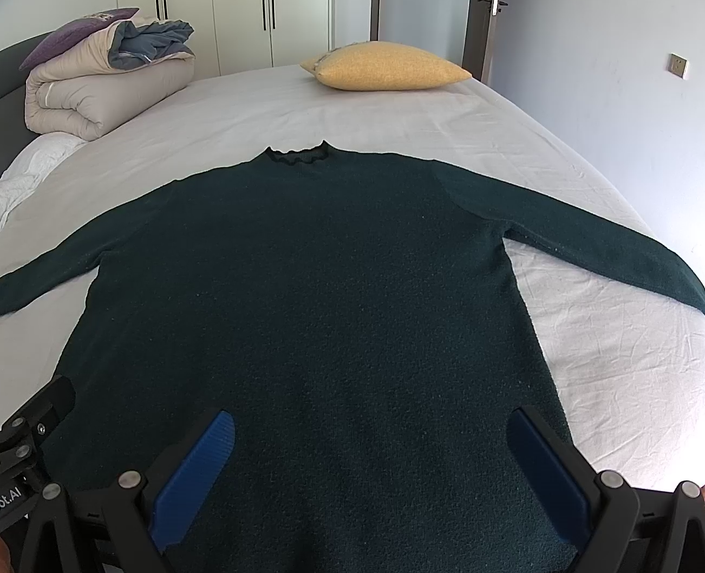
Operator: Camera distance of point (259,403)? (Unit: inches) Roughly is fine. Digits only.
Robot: 9
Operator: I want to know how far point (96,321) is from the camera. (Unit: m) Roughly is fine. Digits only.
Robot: 0.29
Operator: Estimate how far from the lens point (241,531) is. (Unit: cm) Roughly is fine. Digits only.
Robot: 17
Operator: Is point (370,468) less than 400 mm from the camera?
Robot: Yes
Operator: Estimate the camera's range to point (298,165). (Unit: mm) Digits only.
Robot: 480
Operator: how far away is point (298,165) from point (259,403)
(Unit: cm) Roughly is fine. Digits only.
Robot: 37
